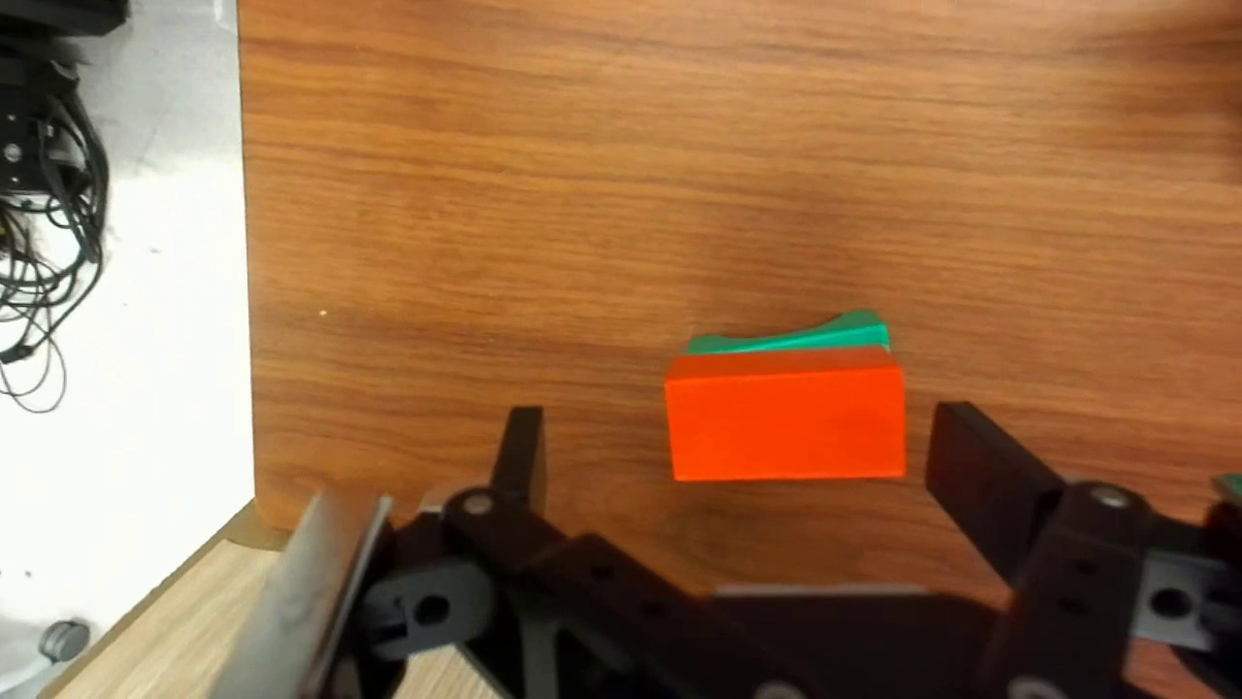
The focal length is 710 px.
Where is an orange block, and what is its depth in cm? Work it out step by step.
Location: (788, 427)
Opposite edges: (669, 418), (903, 410)
Apparent size = √((903 − 669)² + (418 − 410)²) = 234 px
Physical size ≈ 6.2 cm
Depth = focal length × physical size / apparent size = 710 × 6.2 / 234 = 18.8 cm
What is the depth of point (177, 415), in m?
1.26
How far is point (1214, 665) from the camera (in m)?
0.11
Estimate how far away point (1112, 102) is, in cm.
21.6
